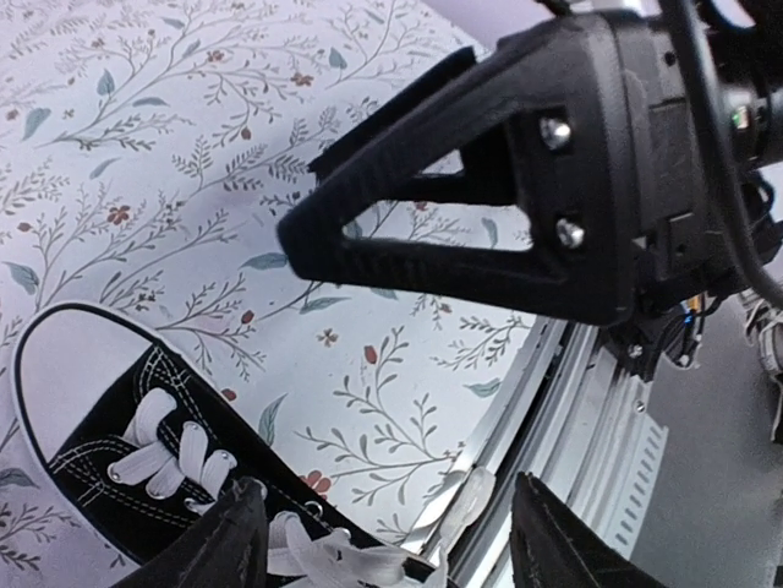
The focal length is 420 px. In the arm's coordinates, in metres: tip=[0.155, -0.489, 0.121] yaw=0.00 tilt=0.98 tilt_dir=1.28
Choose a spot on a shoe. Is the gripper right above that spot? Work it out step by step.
Shoe: at (131, 434)
Going straight down, the gripper lands at: (317, 492)
Offset right in the picture ≈ -0.077 m
Offset up in the picture ≈ 0.015 m
Picture right, in the arm's axes = (cos(yaw), sin(yaw)) = (cos(0.00), sin(0.00)) = (1.000, 0.000)
Picture up, in the arm's axes = (-sin(yaw), cos(yaw)) = (0.000, 1.000)
Move = offset right · picture right + offset up · picture up = -0.077 · (1.000, 0.000) + 0.015 · (0.000, 1.000) = (-0.077, 0.015) m
Target = tip + move = (0.155, -0.489) + (-0.077, 0.015) = (0.078, -0.474) m
Length of the move = √((-0.077)² + 0.015²) = 0.078 m
Lined up (within 0.02 m)? 0.078 ≥ 0.02, so no
